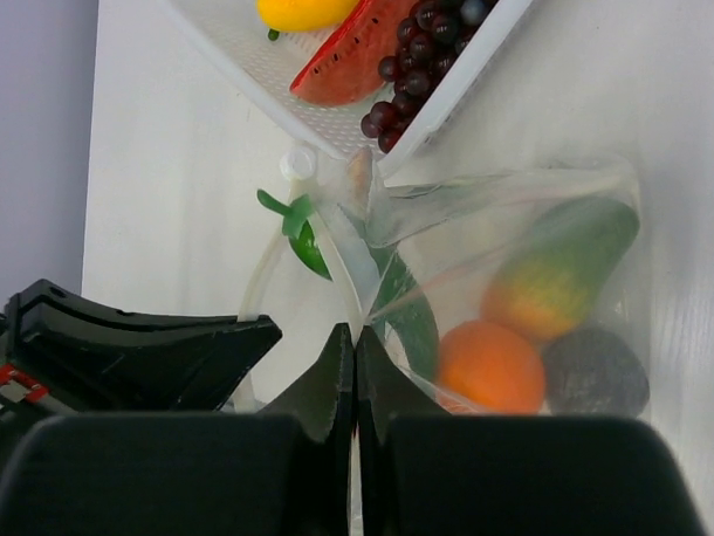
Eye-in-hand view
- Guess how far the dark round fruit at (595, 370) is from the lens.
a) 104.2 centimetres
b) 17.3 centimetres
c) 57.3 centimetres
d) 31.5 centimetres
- d
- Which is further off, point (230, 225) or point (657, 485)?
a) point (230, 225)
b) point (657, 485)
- a
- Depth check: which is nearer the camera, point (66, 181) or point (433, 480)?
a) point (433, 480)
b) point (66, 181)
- a
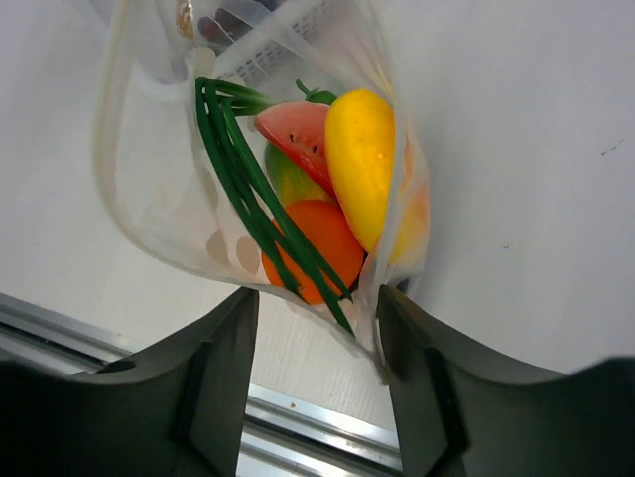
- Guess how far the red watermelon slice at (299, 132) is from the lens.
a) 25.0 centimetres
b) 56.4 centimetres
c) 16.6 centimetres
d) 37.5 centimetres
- a
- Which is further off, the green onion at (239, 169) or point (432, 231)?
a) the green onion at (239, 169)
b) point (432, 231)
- b
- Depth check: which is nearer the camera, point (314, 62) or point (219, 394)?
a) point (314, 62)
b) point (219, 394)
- b
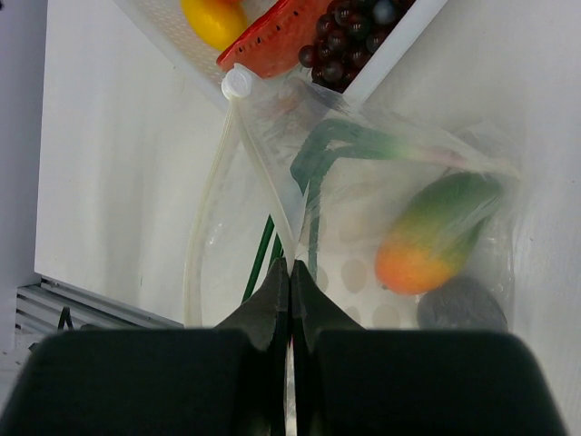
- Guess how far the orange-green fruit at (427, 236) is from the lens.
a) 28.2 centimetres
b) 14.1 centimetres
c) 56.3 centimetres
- a
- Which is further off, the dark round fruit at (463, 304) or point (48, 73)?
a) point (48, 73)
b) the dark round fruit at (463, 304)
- a
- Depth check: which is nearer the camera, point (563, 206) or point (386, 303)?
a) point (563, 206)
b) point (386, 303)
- a
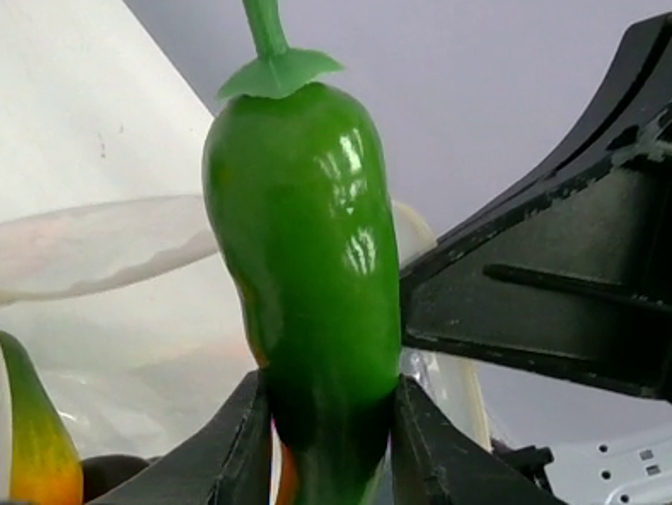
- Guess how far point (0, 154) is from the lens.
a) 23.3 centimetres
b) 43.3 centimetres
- b
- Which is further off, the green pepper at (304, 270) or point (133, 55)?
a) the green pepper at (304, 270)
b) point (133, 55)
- b
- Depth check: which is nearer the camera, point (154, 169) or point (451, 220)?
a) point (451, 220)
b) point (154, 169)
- b
